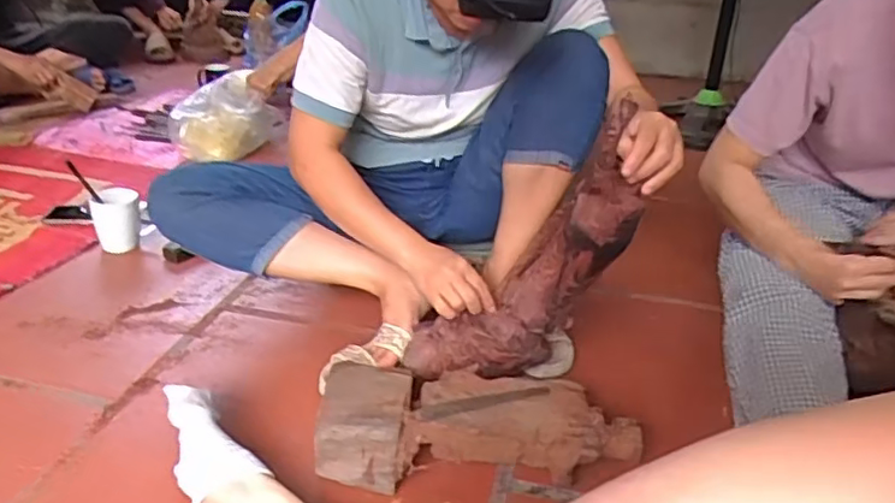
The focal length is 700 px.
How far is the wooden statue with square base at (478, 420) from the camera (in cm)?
84.3
